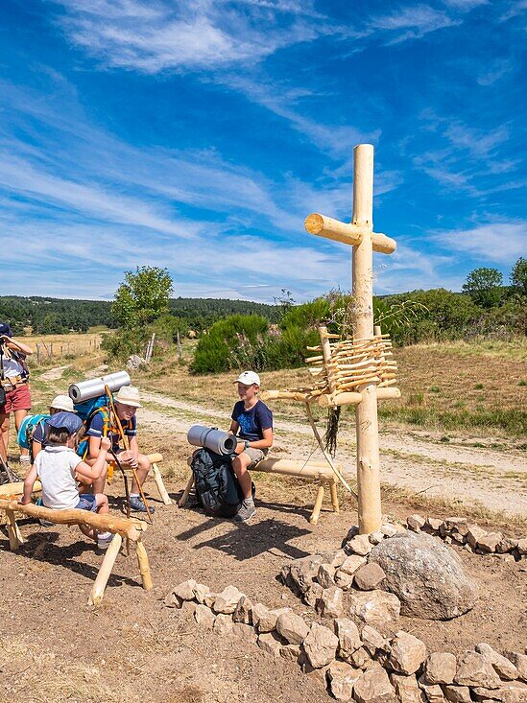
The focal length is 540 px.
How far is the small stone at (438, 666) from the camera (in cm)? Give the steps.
Opposite edges: (424, 668), (457, 668)
Physical size ~ 18.9 cm
Size in pixels = 457 - 424 = 33 px
Distance = focal length * physical size / size in pixels = 540 * 18.9 / 33 = 309.3 cm
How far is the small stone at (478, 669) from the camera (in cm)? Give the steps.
Opposite edges: (454, 680), (501, 680)
Physical size ~ 26.6 cm
Size in pixels = 501 - 454 = 47 px
Distance = focal length * physical size / size in pixels = 540 * 26.6 / 47 = 305.6 cm
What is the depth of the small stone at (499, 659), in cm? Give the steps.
Opposite edges: (480, 642), (516, 679)
Physical size ~ 29.7 cm
Size in pixels = sqrt((516 - 480)**2 + (679 - 642)**2) = 52 px
Distance = focal length * physical size / size in pixels = 540 * 29.7 / 52 = 308.4 cm
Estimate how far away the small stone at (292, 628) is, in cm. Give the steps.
Opposite edges: (277, 618), (306, 636)
Physical size ~ 22.8 cm
Size in pixels = sqrt((306 - 277)**2 + (636 - 618)**2) = 34 px
Distance = focal length * physical size / size in pixels = 540 * 22.8 / 34 = 362.1 cm
